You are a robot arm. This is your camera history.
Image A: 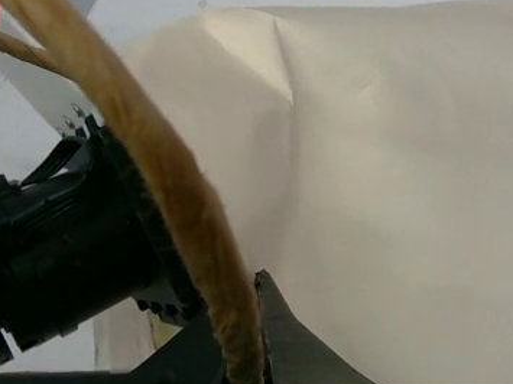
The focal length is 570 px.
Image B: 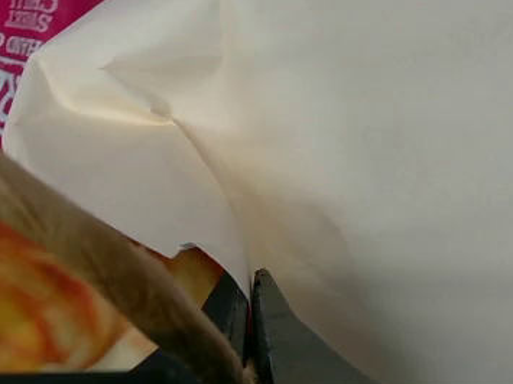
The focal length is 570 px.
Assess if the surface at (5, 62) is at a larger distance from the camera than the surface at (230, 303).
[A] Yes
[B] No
A
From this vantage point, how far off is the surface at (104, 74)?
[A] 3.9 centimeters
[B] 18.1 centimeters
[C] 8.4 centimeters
B
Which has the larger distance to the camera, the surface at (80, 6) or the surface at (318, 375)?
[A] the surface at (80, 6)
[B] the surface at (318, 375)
A
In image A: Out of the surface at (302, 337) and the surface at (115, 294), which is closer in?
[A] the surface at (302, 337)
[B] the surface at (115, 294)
A
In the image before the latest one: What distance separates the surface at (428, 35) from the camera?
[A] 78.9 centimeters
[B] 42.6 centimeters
B
